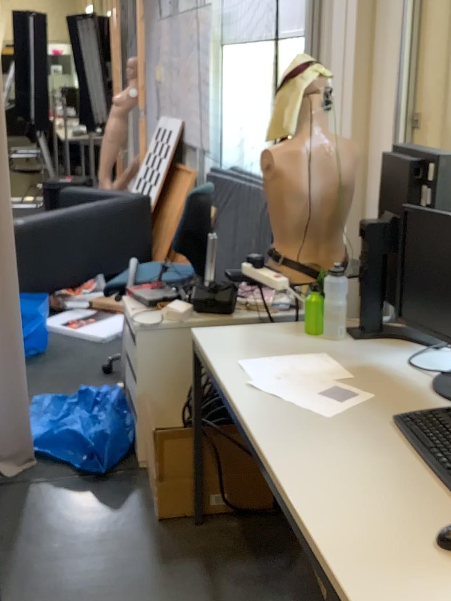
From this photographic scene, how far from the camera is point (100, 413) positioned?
3468mm

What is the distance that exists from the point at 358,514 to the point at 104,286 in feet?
10.1

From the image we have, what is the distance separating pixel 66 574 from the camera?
2.65m

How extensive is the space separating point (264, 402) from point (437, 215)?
2.46 ft

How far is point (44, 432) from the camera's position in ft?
10.9

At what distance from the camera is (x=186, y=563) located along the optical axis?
108 inches

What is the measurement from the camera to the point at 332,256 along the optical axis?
2.95 metres

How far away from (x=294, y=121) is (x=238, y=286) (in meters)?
0.71

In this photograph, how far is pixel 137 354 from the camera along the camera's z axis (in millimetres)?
3345

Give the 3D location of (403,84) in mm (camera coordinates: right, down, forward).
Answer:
(687, -833, 3073)

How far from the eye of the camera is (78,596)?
255cm

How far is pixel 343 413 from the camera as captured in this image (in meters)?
2.13

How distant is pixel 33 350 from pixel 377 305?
7.74 feet

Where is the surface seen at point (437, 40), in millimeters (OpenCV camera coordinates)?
(728, -896, 2728)

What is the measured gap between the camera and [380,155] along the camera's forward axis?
122 inches

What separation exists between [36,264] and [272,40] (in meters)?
1.98

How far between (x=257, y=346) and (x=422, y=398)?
1.94ft

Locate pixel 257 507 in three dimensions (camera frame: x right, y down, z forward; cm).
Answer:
(12, 76, 303)
